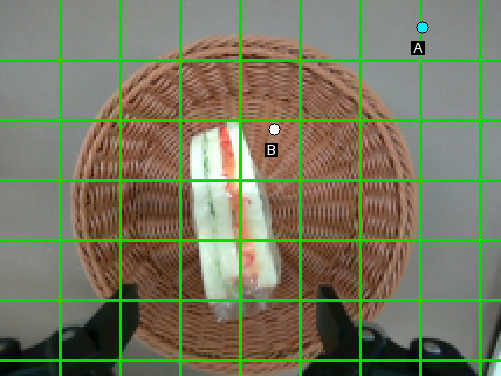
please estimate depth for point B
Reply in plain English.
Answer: Point B has a depth from the camera of 28.6 centimeters.
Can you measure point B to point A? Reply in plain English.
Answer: Straight-line distance, point B to point A: 17.4 centimeters.
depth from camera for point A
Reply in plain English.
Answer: The depth of point A is 28.9 centimeters.
